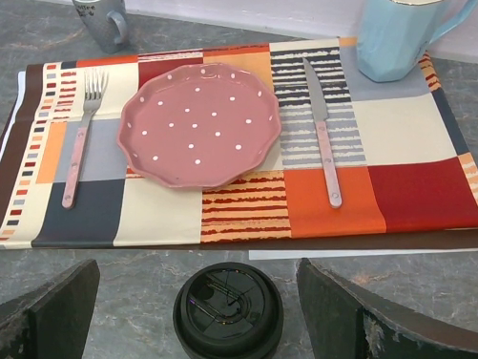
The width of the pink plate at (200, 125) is eight inches.
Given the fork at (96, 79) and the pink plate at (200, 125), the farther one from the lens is the fork.
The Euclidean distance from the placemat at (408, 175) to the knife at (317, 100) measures six inches.
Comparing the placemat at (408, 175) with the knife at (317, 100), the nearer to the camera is the placemat.
